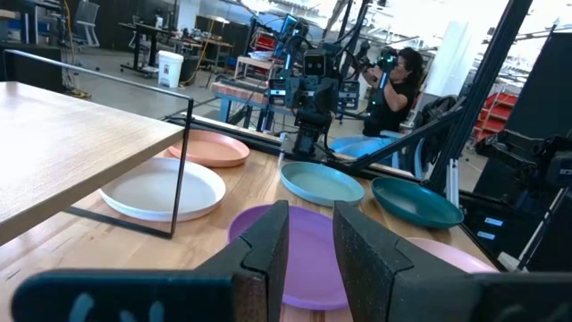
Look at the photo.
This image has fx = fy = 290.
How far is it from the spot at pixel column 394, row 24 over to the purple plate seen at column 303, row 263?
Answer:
432.1 centimeters
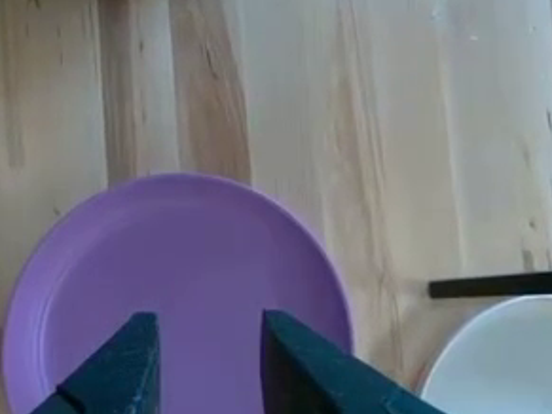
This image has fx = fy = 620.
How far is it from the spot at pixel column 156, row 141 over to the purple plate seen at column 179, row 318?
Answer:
10.7 centimeters
